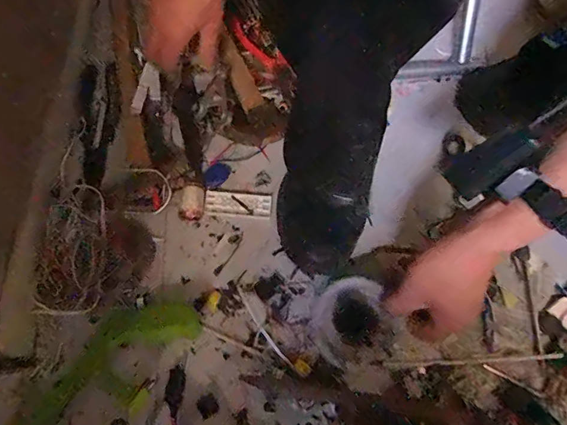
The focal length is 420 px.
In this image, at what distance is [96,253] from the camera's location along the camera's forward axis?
0.49 metres

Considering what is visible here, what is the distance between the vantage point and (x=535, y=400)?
483 mm

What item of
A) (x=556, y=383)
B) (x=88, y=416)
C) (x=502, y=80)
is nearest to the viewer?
(x=88, y=416)

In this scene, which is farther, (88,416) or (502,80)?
(502,80)

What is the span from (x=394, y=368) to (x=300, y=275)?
13.9 centimetres

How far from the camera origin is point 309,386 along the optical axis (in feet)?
1.50

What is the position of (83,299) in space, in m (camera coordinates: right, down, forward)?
(-0.229, 0.099, 0.462)

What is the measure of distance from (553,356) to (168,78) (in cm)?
55.8

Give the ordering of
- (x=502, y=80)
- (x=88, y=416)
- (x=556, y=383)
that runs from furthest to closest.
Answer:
(x=502, y=80) → (x=556, y=383) → (x=88, y=416)

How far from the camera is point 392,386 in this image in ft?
1.53

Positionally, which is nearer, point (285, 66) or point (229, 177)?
point (229, 177)

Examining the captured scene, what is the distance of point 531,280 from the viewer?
21.08 inches

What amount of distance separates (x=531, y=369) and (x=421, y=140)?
301 millimetres

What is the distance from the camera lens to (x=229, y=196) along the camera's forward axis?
1.773ft

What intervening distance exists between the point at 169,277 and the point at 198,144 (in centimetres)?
19.1

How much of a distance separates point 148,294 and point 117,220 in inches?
3.97

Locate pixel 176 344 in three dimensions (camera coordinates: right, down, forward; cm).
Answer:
(-12.3, 14.9, 47.2)

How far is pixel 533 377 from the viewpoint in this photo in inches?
19.27

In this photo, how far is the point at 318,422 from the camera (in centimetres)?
44.1

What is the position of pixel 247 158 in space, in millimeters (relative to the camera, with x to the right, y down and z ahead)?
(-51, -73, 564)

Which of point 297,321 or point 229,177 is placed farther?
point 229,177

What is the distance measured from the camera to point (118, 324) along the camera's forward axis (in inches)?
18.24

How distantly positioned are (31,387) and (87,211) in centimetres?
20.0
